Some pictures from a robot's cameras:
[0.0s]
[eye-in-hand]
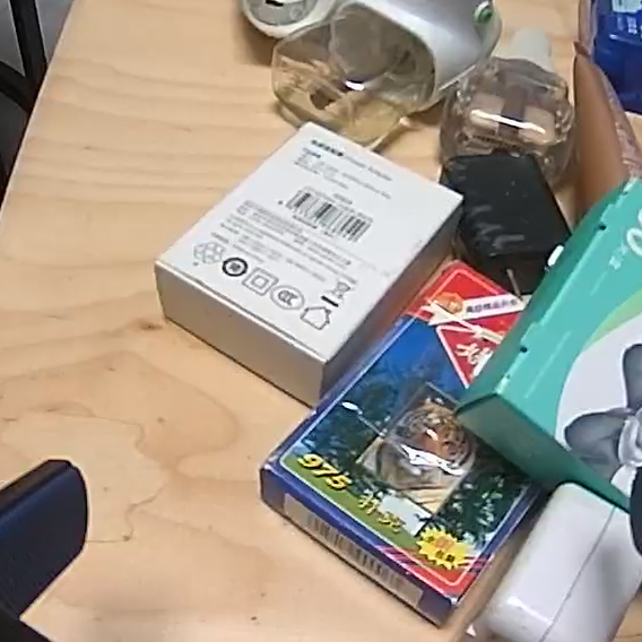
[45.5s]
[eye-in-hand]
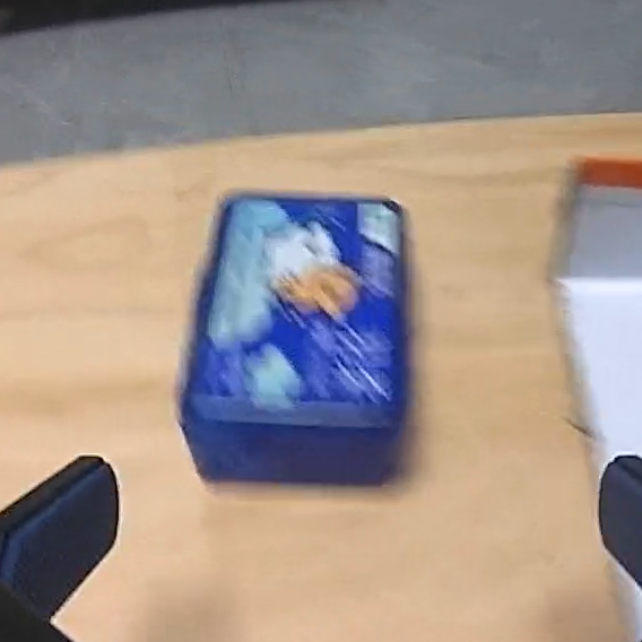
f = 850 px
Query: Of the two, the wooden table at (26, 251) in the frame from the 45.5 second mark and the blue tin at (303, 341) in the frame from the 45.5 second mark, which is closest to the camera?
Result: The blue tin.
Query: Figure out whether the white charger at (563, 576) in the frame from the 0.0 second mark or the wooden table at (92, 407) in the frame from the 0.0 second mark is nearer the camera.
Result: The white charger.
